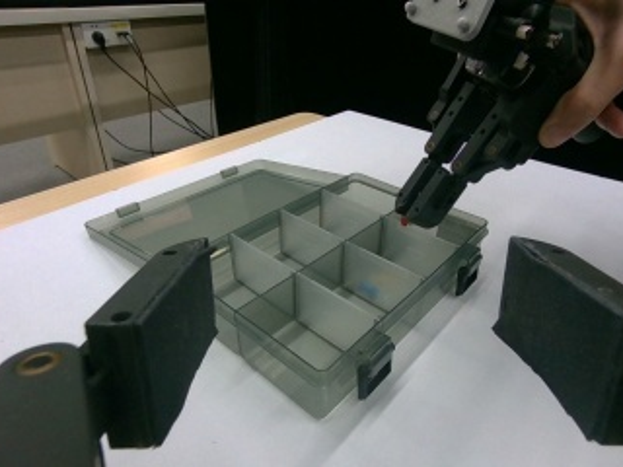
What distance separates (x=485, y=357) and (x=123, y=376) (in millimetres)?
245

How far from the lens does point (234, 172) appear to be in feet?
1.56

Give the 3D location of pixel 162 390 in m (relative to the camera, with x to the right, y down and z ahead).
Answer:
(-0.026, 0.027, 0.073)

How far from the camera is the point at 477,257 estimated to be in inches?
11.83

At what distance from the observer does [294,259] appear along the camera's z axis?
0.34 m

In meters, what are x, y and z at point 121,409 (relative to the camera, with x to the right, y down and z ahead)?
(-0.031, 0.029, 0.069)

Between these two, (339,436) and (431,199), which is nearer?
(339,436)

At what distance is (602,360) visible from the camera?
69 millimetres

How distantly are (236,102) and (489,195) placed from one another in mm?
1234

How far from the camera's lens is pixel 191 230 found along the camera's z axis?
0.38 metres

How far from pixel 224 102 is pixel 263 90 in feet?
0.72

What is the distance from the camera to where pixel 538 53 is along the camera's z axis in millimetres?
207

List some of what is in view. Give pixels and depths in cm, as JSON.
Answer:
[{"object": "box", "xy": [302, 370], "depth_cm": 20.5}]

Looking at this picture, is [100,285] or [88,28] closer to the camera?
[100,285]

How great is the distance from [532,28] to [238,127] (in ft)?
4.72

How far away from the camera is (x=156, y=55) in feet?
5.30

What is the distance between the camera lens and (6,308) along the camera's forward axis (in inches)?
11.44

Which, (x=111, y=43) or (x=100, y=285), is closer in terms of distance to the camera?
(x=100, y=285)
